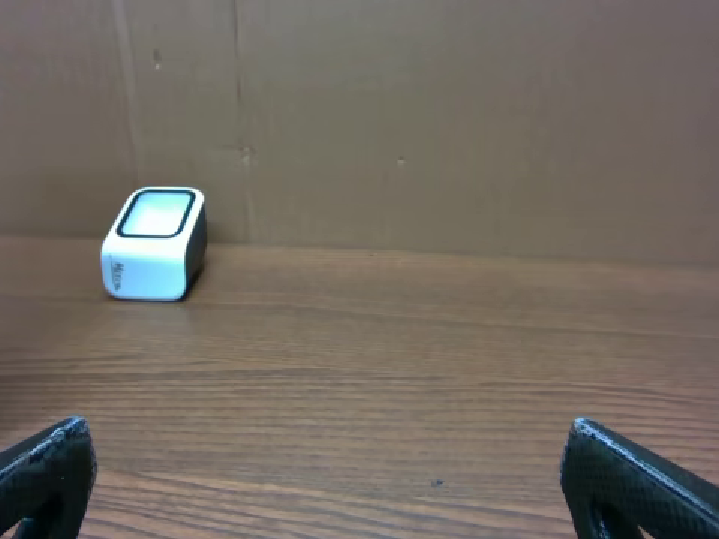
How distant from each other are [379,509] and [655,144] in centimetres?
51.8

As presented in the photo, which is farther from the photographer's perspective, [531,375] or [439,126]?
[439,126]

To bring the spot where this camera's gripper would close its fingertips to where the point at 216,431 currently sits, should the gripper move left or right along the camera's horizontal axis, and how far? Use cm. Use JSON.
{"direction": "left", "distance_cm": 9.5}

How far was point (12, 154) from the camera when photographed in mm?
617

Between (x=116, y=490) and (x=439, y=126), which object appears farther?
(x=439, y=126)

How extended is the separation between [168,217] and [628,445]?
1.666ft

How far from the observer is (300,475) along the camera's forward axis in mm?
310

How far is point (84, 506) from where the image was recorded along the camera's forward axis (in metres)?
0.090

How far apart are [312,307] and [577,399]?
0.252 metres

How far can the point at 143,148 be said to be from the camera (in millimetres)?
605

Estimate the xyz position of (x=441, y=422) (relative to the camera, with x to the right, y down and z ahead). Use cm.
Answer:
(5.9, 11.2, 35.9)

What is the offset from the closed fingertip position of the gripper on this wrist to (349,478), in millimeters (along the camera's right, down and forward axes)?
(0, 99, 215)

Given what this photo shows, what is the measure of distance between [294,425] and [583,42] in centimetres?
49.3

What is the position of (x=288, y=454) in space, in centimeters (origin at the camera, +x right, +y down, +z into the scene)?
(-4.8, 12.5, 32.5)

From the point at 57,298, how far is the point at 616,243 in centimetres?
65.8

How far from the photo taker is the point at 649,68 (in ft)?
1.776

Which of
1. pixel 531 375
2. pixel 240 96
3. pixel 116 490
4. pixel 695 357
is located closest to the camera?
pixel 116 490

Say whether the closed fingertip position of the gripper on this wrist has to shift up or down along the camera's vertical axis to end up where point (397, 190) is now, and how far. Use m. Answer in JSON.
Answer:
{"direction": "up", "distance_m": 0.133}

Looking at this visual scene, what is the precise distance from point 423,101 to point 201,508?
472mm

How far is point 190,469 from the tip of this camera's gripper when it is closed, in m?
0.256

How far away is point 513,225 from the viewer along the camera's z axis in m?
0.623

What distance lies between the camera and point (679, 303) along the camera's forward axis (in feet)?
1.773

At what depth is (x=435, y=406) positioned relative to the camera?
37.4 cm

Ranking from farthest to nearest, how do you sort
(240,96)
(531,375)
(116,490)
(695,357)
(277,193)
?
1. (277,193)
2. (240,96)
3. (695,357)
4. (531,375)
5. (116,490)

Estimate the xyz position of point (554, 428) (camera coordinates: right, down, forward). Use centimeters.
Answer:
(14.0, 11.5, 35.9)

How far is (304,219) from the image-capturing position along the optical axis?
2.079 feet

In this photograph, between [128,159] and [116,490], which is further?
[128,159]
